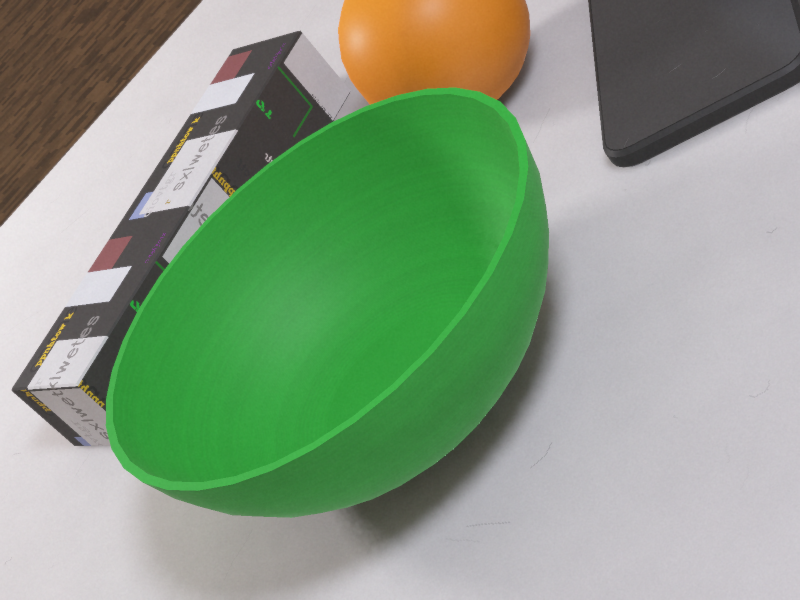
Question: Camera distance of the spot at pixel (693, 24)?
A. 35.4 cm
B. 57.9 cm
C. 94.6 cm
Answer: B

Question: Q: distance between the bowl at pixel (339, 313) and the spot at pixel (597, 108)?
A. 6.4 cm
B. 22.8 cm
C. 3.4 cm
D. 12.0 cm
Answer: D

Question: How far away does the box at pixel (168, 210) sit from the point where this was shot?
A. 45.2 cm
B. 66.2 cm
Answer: B

